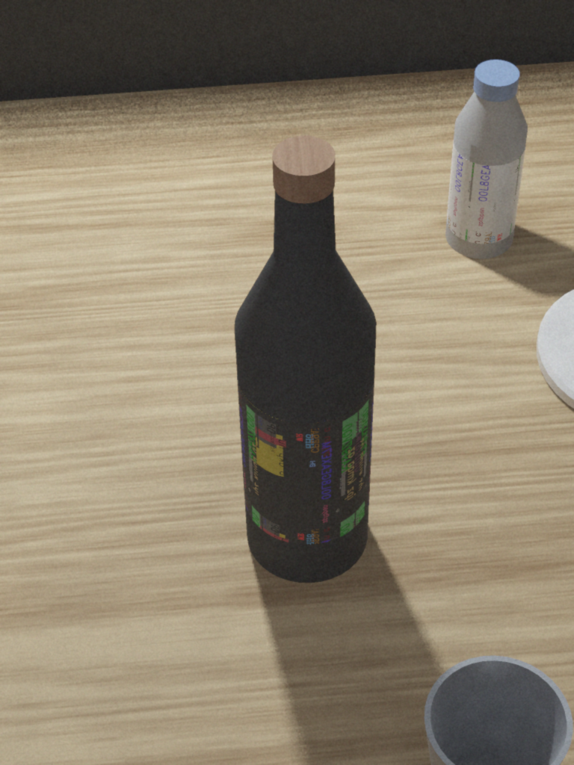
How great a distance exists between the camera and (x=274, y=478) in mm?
818

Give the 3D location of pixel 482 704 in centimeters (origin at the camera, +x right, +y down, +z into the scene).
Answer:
(10.4, 17.1, 77.4)

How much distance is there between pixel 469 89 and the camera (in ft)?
3.996

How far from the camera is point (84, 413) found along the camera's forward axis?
98.2 centimetres

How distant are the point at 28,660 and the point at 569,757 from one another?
316mm

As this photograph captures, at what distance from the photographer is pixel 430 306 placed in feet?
3.430

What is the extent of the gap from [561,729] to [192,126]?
24.99 inches

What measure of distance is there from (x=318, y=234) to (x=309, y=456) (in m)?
0.143

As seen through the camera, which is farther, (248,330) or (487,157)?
(487,157)

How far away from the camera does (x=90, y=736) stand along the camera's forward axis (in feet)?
2.689

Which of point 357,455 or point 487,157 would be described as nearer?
point 357,455

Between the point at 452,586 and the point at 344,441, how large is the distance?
0.473 feet

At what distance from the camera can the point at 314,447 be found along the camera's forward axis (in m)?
0.791

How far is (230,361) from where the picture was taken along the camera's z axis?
101.3 cm

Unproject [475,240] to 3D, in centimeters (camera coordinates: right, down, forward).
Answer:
(13.8, -10.4, 106.6)

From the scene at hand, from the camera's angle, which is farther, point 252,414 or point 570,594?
point 570,594

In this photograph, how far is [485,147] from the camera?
100.2cm
